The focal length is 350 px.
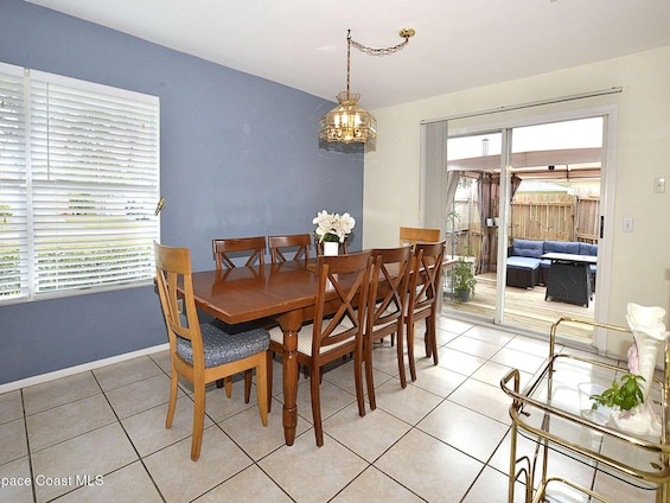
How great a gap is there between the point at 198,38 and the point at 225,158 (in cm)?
98

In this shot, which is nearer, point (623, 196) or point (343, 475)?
point (343, 475)

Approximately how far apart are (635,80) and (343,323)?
10.3 ft

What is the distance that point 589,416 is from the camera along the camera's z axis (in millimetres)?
1333

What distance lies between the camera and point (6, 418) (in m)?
2.02

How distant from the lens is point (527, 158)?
3.77 metres

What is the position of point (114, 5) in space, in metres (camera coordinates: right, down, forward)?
(-1.46, -1.63, 2.27)

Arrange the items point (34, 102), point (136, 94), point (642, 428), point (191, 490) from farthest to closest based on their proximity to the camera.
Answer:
point (136, 94) > point (34, 102) > point (191, 490) > point (642, 428)

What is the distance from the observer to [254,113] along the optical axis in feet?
11.5

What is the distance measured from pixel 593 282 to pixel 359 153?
11.0 feet

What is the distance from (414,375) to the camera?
2.62 m

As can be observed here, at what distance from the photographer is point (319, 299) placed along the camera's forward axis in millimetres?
1826

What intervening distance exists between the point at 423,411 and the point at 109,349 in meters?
2.43

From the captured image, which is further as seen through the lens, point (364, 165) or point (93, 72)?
point (364, 165)

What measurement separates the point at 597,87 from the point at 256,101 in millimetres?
3104

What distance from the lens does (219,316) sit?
163cm

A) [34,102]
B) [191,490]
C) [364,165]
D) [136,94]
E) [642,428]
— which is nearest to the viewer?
[642,428]

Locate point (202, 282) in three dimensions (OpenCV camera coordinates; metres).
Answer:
(-0.86, 0.20, 2.25)

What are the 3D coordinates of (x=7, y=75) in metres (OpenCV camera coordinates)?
(-2.05, -1.10, 2.12)

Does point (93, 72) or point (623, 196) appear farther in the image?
point (623, 196)

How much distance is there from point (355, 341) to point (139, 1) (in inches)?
101

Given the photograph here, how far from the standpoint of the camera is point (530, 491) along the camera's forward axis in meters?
1.39

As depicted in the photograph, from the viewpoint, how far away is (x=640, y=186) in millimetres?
2973
